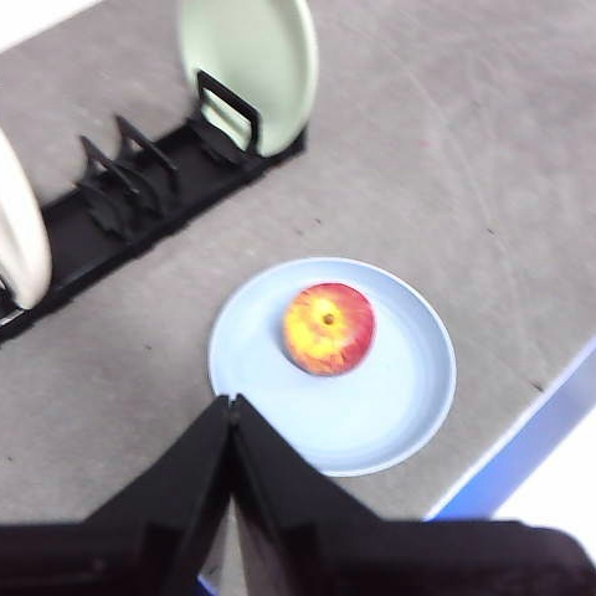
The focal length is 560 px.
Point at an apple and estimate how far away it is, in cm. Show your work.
Pixel: (329, 322)
Opposite edges: (329, 283), (329, 375)
Span in the image = 375 - 283 = 92 px
Physical span ≈ 7.6 cm
Distance from the camera = focal length · physical span / span in the image = 560 · 7.6 / 92 = 46.3 cm
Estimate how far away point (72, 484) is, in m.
0.453
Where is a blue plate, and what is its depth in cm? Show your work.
Pixel: (354, 422)
Opposite edges: (241, 287), (436, 430)
Span in the image = √((436 - 241)² + (430 - 287)²) = 242 px
Physical span ≈ 20.4 cm
Distance from the camera = focal length · physical span / span in the image = 560 · 20.4 / 242 = 47.2 cm
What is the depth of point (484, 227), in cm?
54.8
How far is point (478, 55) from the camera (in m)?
0.683
